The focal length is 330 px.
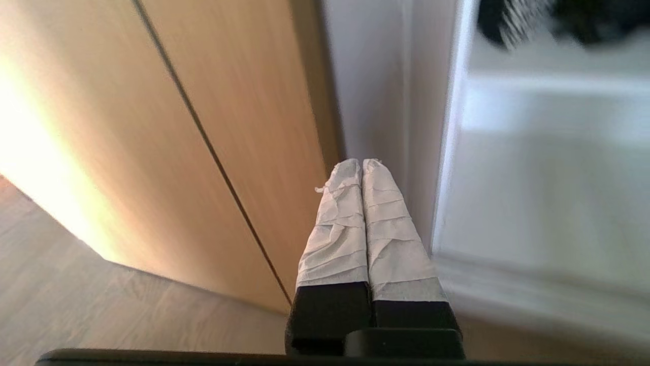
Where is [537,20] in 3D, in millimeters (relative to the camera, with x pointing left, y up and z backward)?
(-319, 255, -497)

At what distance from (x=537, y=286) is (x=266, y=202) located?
606 mm

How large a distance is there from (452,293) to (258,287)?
0.42m

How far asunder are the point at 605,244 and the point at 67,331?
1325mm

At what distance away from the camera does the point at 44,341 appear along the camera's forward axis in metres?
0.85

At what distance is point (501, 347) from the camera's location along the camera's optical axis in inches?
27.08

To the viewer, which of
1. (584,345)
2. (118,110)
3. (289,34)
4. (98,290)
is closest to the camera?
(289,34)

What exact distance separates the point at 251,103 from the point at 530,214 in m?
0.76

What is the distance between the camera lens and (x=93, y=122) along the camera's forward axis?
462 millimetres

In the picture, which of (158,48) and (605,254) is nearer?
(158,48)

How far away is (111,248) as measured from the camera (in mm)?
889

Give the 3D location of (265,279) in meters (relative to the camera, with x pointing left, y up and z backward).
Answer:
(0.122, -0.180, -0.658)

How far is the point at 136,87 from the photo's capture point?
0.38 m

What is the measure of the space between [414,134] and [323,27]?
0.682ft

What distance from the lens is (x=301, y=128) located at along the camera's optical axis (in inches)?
13.47

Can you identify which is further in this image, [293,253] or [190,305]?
[190,305]

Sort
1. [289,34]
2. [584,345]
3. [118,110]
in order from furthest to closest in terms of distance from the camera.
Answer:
1. [584,345]
2. [118,110]
3. [289,34]

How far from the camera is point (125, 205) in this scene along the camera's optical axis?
0.65 meters

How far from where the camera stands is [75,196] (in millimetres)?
708

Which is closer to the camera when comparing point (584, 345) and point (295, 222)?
point (295, 222)

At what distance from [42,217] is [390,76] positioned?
135.6 centimetres

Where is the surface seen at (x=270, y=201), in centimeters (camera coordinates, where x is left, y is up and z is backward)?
(7.8, -1.8, -45.9)

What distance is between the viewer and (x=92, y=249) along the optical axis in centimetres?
103.1
